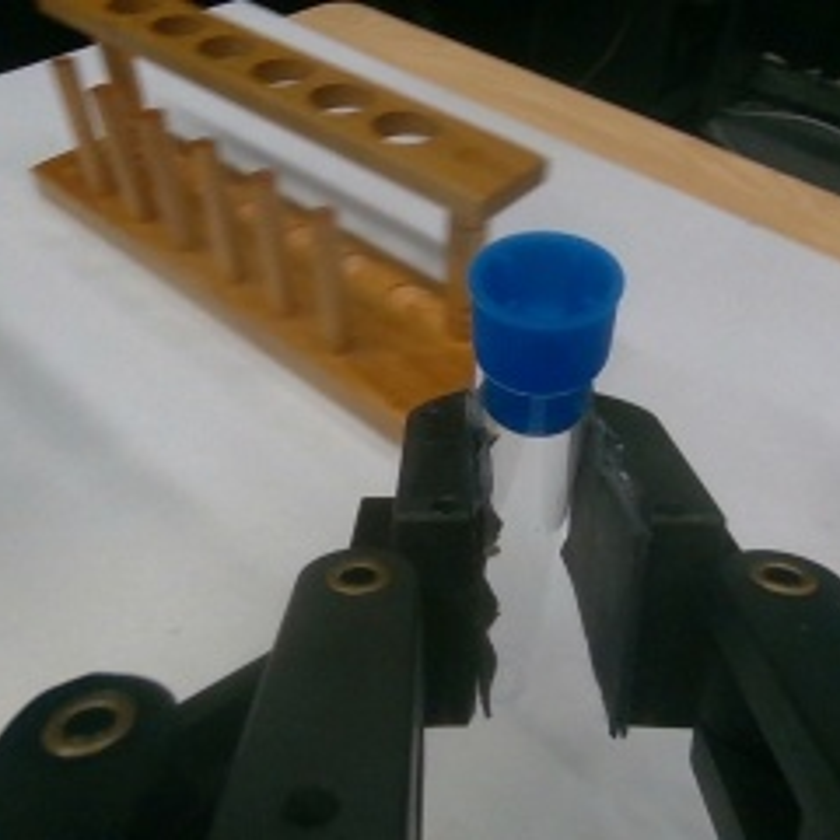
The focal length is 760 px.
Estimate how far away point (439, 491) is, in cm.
7.8
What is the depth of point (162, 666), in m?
0.211
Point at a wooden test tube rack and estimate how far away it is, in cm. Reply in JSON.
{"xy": [159, 218], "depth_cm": 32.9}
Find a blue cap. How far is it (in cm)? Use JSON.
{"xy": [547, 274], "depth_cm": 6.9}
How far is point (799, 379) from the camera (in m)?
0.300
